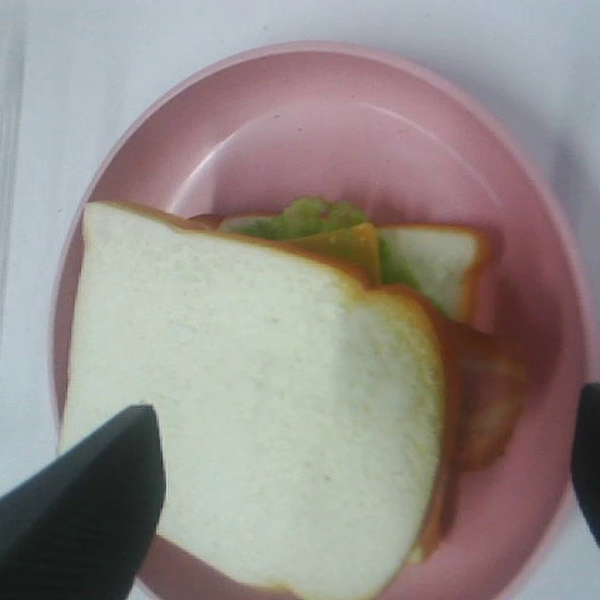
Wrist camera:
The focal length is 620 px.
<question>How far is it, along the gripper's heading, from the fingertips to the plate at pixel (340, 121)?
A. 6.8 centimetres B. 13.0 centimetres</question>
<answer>B</answer>
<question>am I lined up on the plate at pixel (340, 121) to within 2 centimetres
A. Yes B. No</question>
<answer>B</answer>
